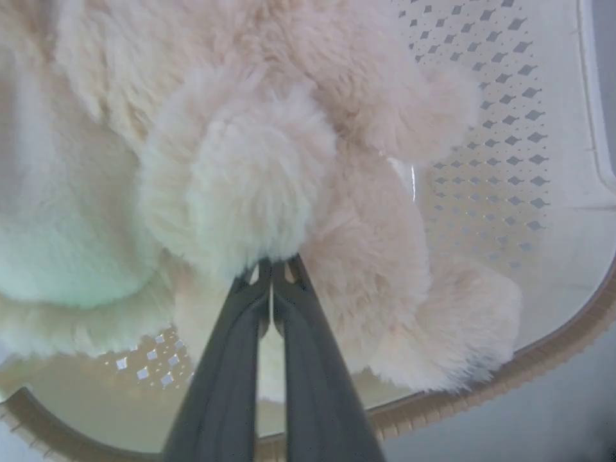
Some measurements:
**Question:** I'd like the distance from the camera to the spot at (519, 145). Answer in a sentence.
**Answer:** The depth is 208 millimeters.

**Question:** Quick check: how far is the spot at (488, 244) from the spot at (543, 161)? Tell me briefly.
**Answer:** Straight line: 63 millimeters.

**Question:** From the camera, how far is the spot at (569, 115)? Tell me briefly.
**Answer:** 177 millimeters from the camera.

